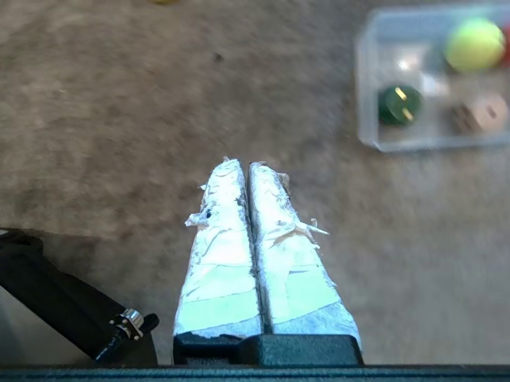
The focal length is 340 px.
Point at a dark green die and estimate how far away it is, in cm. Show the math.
Pixel: (398, 104)
Edges: (378, 105), (421, 105)
Span in pixels = 421 - 378 = 43 px
Physical span: about 5.8 cm
Depth = focal length * physical span / span in pixels = 340 * 5.8 / 43 = 45.9 cm
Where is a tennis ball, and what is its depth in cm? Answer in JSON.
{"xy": [474, 44], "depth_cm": 46.7}
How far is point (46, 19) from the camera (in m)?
0.520
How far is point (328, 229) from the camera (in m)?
0.552
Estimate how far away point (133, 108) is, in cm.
53.3
